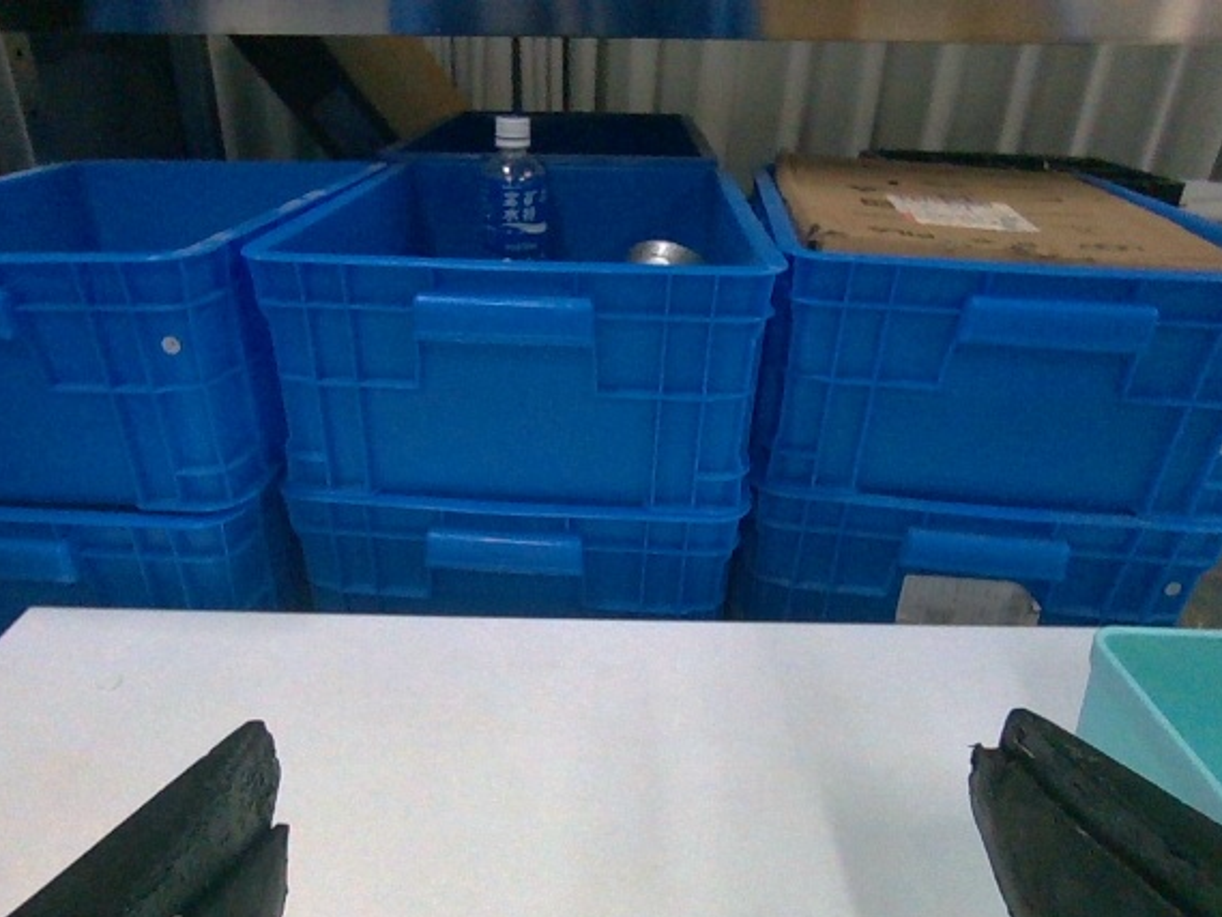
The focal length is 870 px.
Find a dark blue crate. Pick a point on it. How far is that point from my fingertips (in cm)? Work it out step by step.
Where the fingertips would meet: pixel (641, 736), depth ≈ 10.0 cm
Dark blue crate: pixel (426, 557), depth ≈ 59.1 cm
Ahead = object depth − fingertip depth = 59.1 − 10.0 = 49.1 cm
Right of the fingertips ≈ -10.3 cm
Down from the fingertips ≈ -1.0 cm
Distance = √(ahead² + right² + down²) = √(49.1² + (-10.3)² + (-1.0)²) = 50.2 cm
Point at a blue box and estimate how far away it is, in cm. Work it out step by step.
Position in the image: (583, 376)
Edge pixels: (271, 322), (761, 336)
Size in the image = √((761 − 271)² + (336 − 322)²) = 490 px
Actual size ≈ 29.6 cm
Distance = focal length × actual size ÷ size in the image = 870 × 29.6 ÷ 490 = 52.6 cm
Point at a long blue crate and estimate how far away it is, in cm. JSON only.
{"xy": [946, 381], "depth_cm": 55.0}
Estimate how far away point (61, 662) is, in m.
0.521
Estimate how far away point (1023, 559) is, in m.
0.589
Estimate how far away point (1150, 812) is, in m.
0.083
